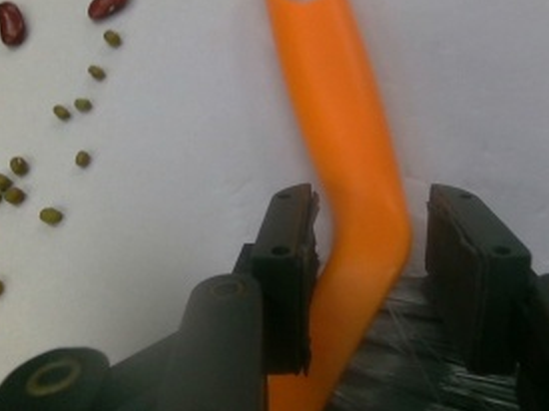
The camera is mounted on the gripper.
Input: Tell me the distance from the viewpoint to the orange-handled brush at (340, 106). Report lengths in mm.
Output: 94 millimeters
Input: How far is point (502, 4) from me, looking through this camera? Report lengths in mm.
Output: 129 millimeters
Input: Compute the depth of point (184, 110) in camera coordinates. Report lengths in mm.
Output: 137 millimeters
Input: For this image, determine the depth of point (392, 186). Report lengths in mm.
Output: 90 millimeters
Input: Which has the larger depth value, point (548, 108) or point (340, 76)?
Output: point (548, 108)
